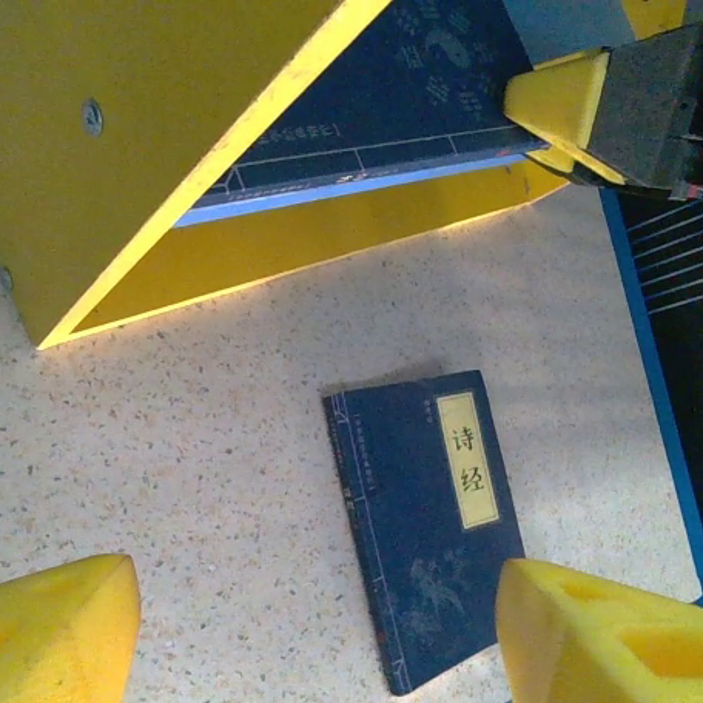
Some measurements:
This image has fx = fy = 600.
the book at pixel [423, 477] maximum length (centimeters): 18.3
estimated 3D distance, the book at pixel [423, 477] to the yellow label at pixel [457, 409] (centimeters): 5.7
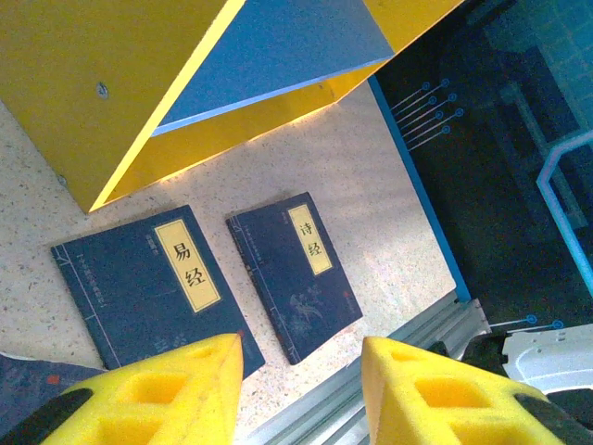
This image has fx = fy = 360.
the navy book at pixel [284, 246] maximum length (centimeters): 18.2
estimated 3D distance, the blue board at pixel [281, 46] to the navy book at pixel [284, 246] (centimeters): 22.7
